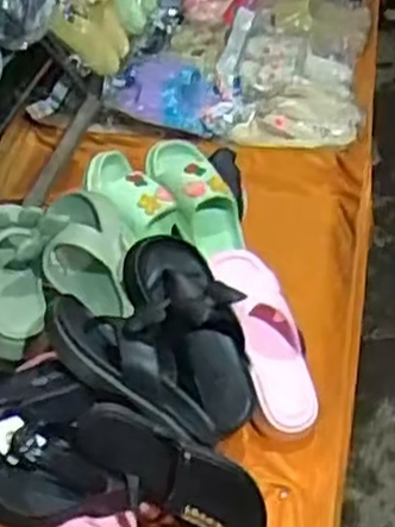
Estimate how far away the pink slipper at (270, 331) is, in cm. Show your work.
Opposite edges: (237, 249), (302, 433)
Actual span parallel to the image plane ≈ 23.7 cm
Apparent span = √((302 - 237)² + (433 - 249)²) = 195 px
Focal length ≈ 850 px
Depth = focal length × actual span / apparent span = 850 × 23.7 / 195 = 103.3 cm
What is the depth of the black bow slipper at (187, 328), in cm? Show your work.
Opposite edges: (132, 246), (249, 421)
Actual span parallel to the image plane ≈ 24.3 cm
Apparent span = √((249 - 132)² + (421 - 246)²) = 211 px
Depth = focal length × actual span / apparent span = 850 × 24.3 / 211 = 97.9 cm
